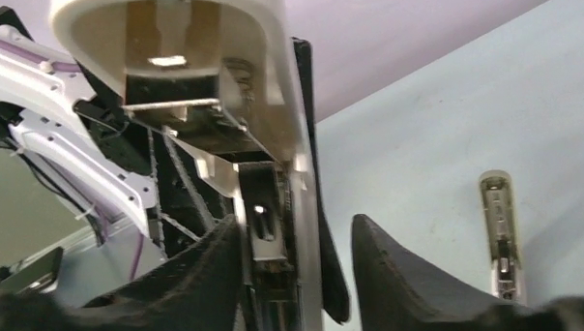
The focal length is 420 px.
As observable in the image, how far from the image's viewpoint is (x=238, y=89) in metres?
0.098

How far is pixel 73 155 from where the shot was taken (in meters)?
0.462

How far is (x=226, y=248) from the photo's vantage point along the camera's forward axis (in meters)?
0.117

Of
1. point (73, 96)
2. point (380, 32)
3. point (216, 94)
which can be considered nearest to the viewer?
point (216, 94)

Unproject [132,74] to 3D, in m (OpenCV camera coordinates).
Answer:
(-0.033, -0.019, 0.087)

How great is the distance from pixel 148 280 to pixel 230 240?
37 mm

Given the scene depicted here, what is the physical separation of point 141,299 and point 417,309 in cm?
4.9

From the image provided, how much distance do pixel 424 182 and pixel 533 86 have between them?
0.734ft

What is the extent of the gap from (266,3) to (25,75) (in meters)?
0.368

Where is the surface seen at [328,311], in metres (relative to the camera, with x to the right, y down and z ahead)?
(0.014, 0.054, 0.154)

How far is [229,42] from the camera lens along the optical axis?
9.2 cm

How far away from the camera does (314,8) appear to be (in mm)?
714

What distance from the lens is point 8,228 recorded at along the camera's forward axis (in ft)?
3.370

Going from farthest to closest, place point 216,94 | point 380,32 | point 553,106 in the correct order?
point 380,32
point 553,106
point 216,94

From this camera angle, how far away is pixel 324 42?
74.9cm

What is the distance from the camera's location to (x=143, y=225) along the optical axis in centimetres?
46.3

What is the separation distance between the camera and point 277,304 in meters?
0.135

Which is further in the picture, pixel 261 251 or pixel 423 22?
pixel 423 22

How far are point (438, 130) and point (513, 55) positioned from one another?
19.6 cm

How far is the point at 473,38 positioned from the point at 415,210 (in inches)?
18.01

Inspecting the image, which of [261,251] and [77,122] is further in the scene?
[77,122]

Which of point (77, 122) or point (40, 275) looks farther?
point (40, 275)

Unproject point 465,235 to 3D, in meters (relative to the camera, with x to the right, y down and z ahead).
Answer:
(0.197, 0.079, 0.466)
